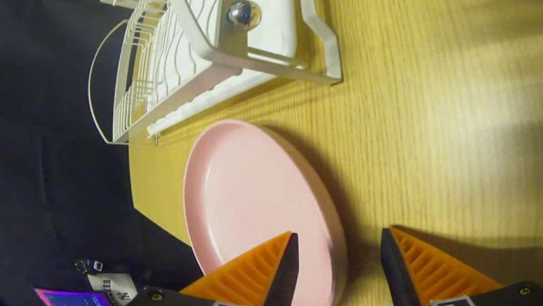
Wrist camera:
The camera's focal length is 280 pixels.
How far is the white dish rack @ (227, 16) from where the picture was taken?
~112 mm
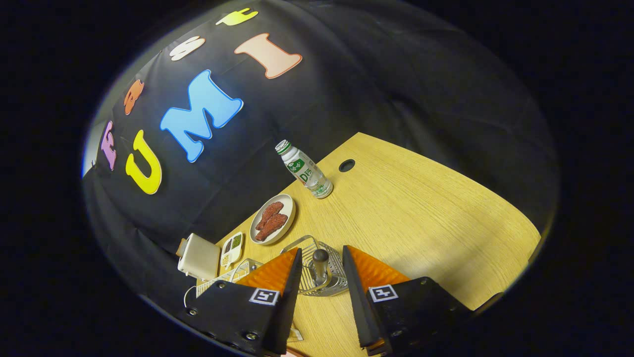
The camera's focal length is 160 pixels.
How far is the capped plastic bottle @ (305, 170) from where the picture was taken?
~361 mm
